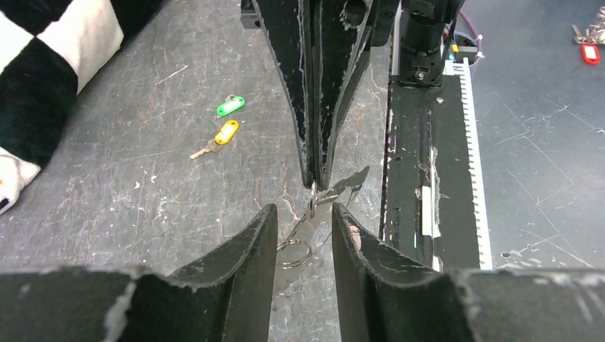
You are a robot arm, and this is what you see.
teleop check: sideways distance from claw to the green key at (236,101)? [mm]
114 mm left.
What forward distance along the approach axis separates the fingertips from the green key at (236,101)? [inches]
13.3 in.
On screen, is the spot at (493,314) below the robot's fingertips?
Yes.
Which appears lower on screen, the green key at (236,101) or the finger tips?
The finger tips.
